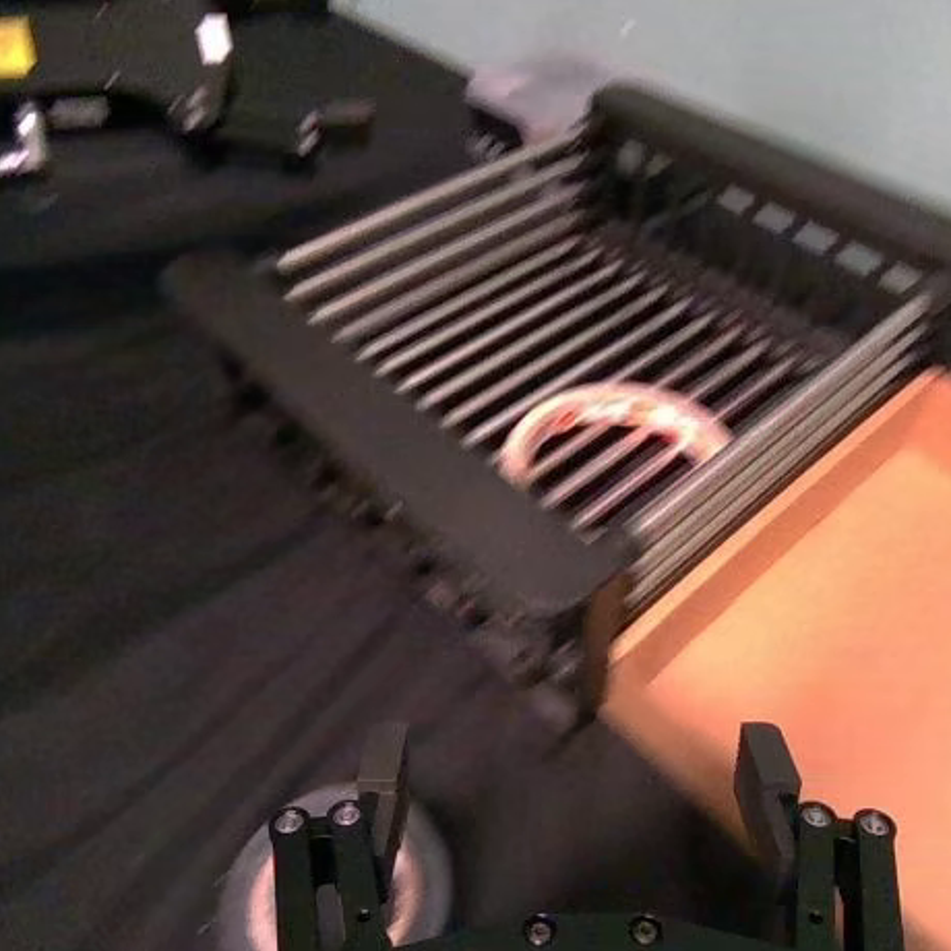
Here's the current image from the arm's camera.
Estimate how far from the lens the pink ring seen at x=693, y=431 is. 13.5 in from the camera.
